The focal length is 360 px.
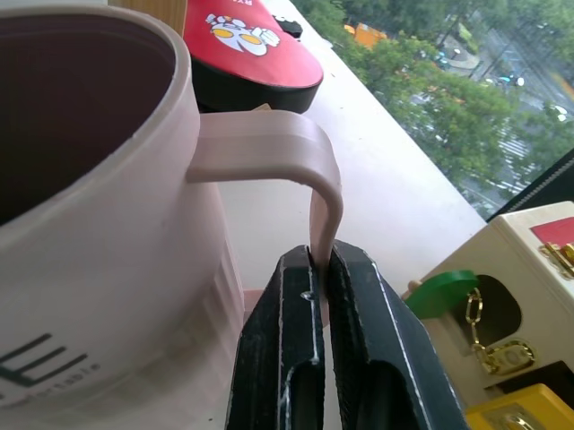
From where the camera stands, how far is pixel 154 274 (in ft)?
0.23

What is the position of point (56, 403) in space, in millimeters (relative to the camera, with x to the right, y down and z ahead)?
(-49, 41, 76)

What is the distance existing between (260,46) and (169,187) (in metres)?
0.34

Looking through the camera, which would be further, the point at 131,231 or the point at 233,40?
the point at 233,40

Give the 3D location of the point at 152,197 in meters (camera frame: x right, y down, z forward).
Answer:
(-0.022, -0.003, 0.061)

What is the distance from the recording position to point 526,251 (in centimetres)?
18.3

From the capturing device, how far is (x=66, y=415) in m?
0.08

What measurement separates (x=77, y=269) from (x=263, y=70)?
30.6cm

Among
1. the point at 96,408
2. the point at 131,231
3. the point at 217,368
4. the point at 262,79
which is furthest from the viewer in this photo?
the point at 262,79

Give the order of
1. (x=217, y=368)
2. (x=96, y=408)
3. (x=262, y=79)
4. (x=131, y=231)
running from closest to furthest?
(x=131, y=231)
(x=96, y=408)
(x=217, y=368)
(x=262, y=79)

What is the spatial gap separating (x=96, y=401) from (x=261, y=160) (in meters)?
0.07

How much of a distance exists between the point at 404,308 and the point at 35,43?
0.11 m

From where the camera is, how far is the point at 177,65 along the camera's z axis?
7.1cm

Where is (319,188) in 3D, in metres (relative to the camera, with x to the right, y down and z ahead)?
(0.008, -0.005, 0.071)

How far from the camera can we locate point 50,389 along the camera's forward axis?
0.231 feet

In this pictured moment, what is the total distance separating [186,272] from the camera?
7.9cm

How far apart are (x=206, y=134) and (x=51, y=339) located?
48 millimetres

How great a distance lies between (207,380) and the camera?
0.11 metres

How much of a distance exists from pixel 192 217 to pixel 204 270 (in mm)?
17

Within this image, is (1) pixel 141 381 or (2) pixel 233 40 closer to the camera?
(1) pixel 141 381

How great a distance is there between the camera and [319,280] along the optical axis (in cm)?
8.6

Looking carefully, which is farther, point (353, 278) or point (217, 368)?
point (217, 368)

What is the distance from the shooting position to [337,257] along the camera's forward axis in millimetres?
81
